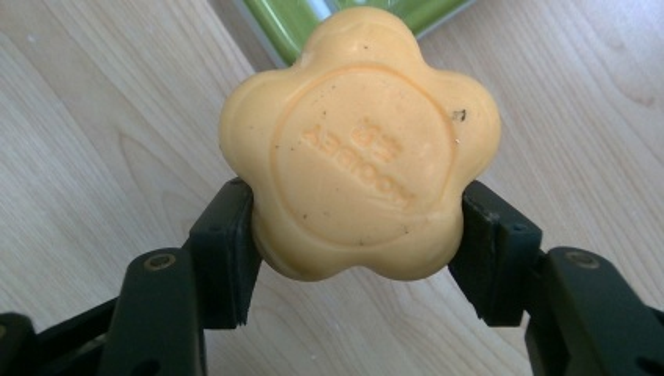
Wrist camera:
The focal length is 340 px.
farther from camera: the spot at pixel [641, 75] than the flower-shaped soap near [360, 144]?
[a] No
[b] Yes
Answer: [b] Yes
